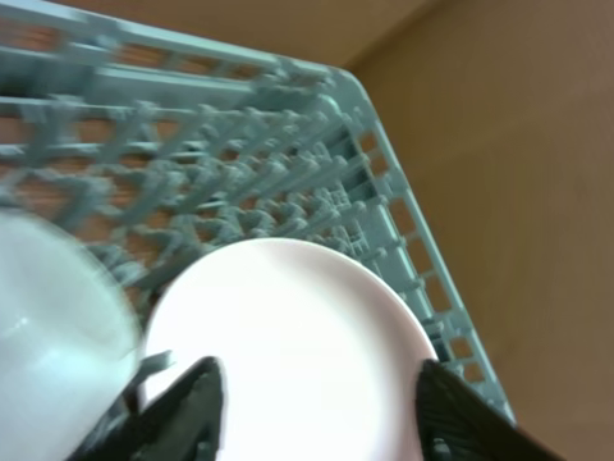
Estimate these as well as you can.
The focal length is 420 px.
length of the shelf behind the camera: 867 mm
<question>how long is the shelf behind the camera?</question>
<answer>the shelf behind the camera is 867 mm long.</answer>
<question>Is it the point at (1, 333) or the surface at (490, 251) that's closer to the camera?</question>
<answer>the point at (1, 333)</answer>
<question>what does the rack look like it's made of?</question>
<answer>it looks like it's made of plastic.</answer>
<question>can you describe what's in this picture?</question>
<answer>a grey-green plastic rack with a lattice of prongs sits on a brown surface. two smooth white rounded items, which look like dishes, are in it, one of them blurry at the left. two dark gripper fingers reach in from the bottom edge.</answer>
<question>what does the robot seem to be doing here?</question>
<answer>handling dishes in a rack</answer>
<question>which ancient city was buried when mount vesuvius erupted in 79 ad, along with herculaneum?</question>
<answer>pompeii was buried in that eruption.</answer>
